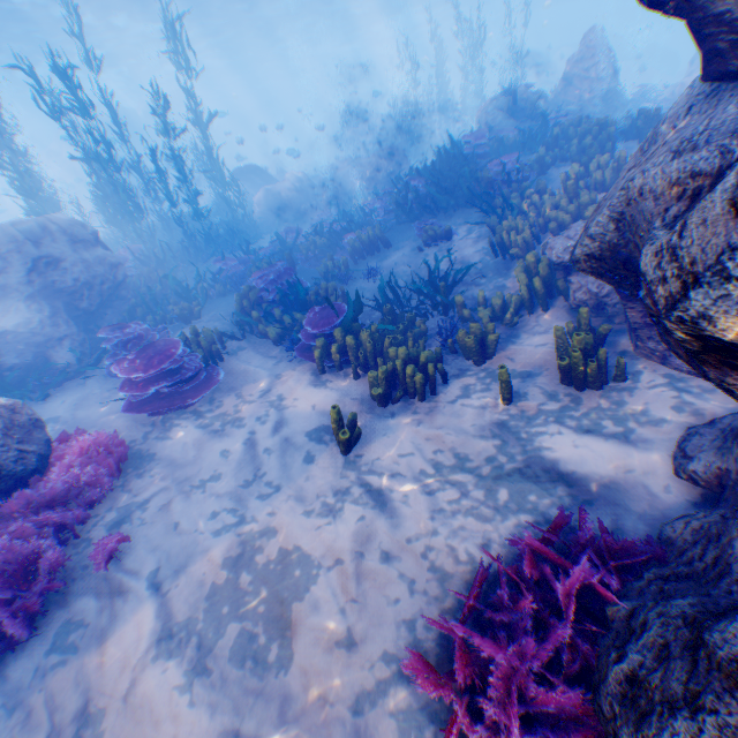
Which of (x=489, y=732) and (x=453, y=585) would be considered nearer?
(x=489, y=732)

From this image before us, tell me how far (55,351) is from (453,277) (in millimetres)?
8622

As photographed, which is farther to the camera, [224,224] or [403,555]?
[224,224]

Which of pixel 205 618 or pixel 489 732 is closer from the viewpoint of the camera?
pixel 489 732

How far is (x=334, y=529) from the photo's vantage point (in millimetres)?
3857

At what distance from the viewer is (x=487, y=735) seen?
2355mm

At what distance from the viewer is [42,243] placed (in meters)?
7.74

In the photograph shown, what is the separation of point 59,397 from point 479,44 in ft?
86.6

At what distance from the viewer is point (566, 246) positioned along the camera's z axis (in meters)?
5.37

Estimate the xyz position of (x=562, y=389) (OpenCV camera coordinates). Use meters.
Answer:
(2.51, 0.26, 4.80)

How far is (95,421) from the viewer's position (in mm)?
6398

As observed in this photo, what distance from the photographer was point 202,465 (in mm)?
5043

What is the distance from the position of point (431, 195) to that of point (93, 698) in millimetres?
11095

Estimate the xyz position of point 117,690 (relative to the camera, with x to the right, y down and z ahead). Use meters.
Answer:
(-2.14, 2.72, 3.13)

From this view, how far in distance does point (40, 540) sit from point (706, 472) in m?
6.49

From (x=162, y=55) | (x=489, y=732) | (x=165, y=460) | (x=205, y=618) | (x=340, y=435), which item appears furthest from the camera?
(x=162, y=55)

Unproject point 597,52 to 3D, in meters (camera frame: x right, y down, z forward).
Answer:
(9.32, -12.89, 15.03)

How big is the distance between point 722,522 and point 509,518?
5.10 ft

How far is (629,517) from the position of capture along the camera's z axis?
10.8 feet

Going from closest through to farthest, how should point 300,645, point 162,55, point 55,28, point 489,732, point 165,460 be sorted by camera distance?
1. point 489,732
2. point 300,645
3. point 165,460
4. point 55,28
5. point 162,55

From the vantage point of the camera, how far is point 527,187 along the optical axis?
8.31 metres

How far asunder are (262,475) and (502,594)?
3034mm

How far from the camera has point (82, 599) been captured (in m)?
3.75
